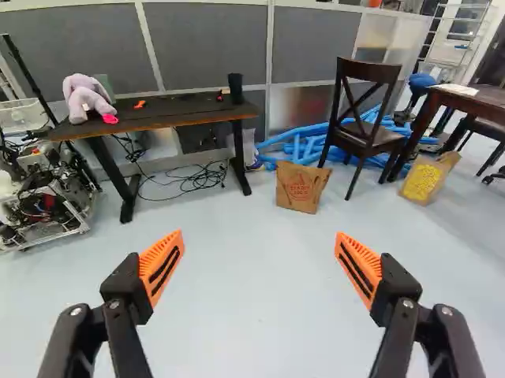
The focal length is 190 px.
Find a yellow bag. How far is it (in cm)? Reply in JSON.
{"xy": [426, 179], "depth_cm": 137.8}
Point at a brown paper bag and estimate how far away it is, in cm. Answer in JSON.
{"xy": [302, 187], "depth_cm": 132.8}
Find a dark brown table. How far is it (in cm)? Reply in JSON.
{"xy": [466, 98], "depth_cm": 104.5}
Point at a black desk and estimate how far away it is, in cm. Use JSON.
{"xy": [178, 115], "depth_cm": 105.7}
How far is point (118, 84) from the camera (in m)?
1.304
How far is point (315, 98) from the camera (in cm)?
184.4
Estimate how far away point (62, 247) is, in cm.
111.7
